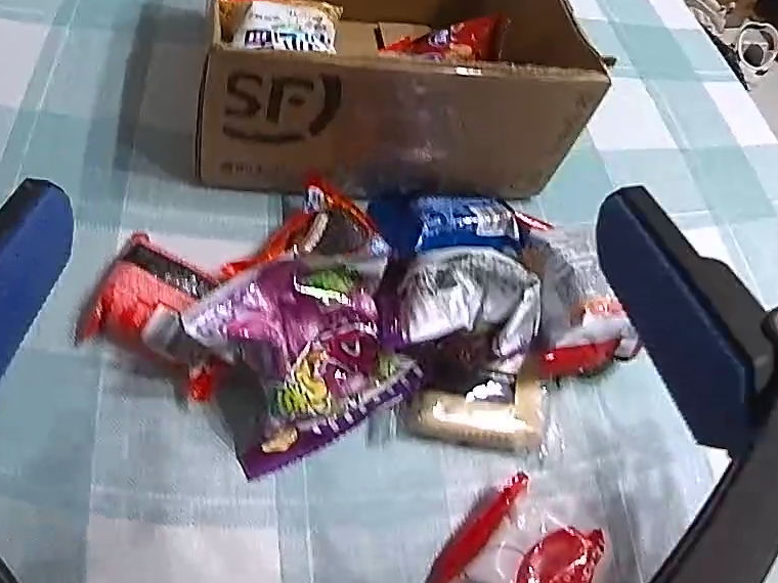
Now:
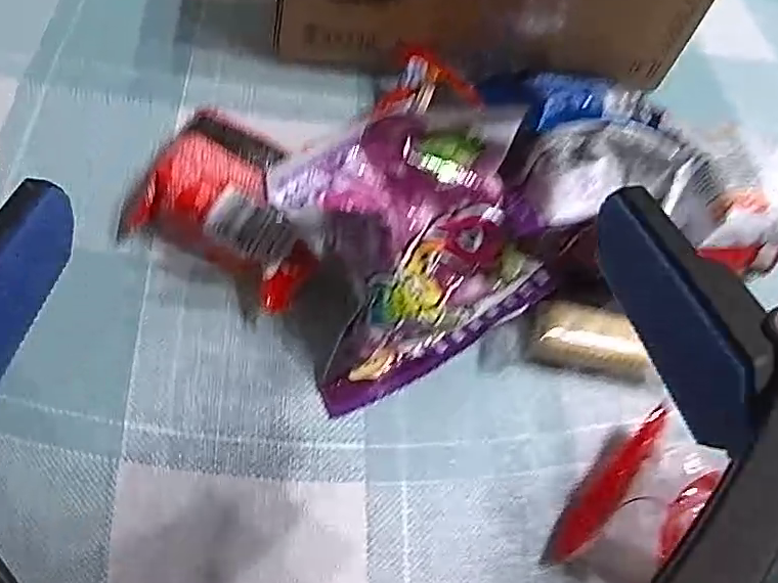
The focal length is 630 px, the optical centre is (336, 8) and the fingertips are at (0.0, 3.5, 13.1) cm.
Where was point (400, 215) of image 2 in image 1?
[290, 333]
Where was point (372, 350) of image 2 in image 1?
[275, 431]
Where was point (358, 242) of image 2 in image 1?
[256, 357]
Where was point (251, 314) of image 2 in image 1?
[184, 401]
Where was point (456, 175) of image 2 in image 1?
[336, 300]
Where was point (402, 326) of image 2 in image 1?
[298, 414]
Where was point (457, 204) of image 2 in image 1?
[337, 322]
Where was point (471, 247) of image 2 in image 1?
[353, 352]
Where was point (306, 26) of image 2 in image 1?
[221, 162]
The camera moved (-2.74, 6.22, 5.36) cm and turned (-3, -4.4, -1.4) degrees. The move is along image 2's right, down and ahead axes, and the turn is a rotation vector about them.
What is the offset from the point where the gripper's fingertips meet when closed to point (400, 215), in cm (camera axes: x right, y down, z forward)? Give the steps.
In image 1: (290, 333)
Lens distortion: too large to triangulate
Estimated depth: about 21.8 cm
Right of the camera: about 2.3 cm
Down from the camera: about 7.5 cm
From the fingertips = (right, down, depth) - fingertips = (2.3, 7.5, 21.8) - (0.0, 3.5, 13.1) = (2.3, 4.0, 8.7) cm
Between the fingers? no
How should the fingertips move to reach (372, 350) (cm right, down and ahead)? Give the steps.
In image 1: (275, 431)
Lens distortion: too large to triangulate
Estimated depth: about 21.2 cm
Right of the camera: about 1.3 cm
Down from the camera: about 12.9 cm
From the fingertips = (right, down, depth) - fingertips = (1.3, 12.9, 21.2) - (0.0, 3.5, 13.1) = (1.3, 9.4, 8.1) cm
Between the fingers? no
